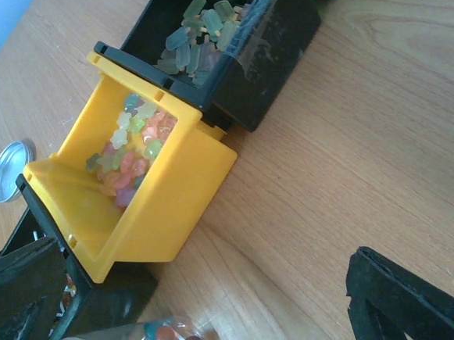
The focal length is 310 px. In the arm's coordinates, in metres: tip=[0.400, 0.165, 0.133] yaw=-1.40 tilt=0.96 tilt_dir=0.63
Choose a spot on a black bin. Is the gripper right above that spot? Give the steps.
Black bin: pixel (277, 29)
Spot straight below the gripper: (311, 266)
Error right in the image ~ 0.009 m (measured parallel to the ground, though from here the point appears left of the landing spot)
Error up in the image ~ 0.144 m
Image right, in the arm's axes = (cos(yaw), sin(yaw)) = (cos(-1.40), sin(-1.40)) = (0.170, -0.985)
Image up, in the arm's axes = (-sin(yaw), cos(yaw)) = (0.985, 0.170)
Move = error right * image right + error up * image up = 0.009 * (0.170, -0.985) + 0.144 * (0.985, 0.170) = (0.143, 0.016) m
Target = tip + move = (0.400, 0.165) + (0.143, 0.016) = (0.543, 0.181) m
Distance to move = sqrt(0.143**2 + 0.016**2) = 0.144 m
Lined up (within 0.02 m)? 0.144 >= 0.02, so no
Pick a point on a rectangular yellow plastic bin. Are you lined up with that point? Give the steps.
Rectangular yellow plastic bin: pixel (192, 164)
Spot straight below the gripper: (311, 266)
Error right in the image ~ -0.055 m
Error up in the image ~ 0.062 m
Image right, in the arm's axes = (cos(yaw), sin(yaw)) = (cos(-1.40), sin(-1.40)) = (0.170, -0.985)
Image up, in the arm's axes = (-sin(yaw), cos(yaw)) = (0.985, 0.170)
Move = error right * image right + error up * image up = -0.055 * (0.170, -0.985) + 0.062 * (0.985, 0.170) = (0.052, 0.065) m
Target = tip + move = (0.400, 0.165) + (0.052, 0.065) = (0.452, 0.230) m
Distance to move = sqrt(0.052**2 + 0.065**2) = 0.083 m
Lined up (within 0.02 m)? 0.083 >= 0.02, so no
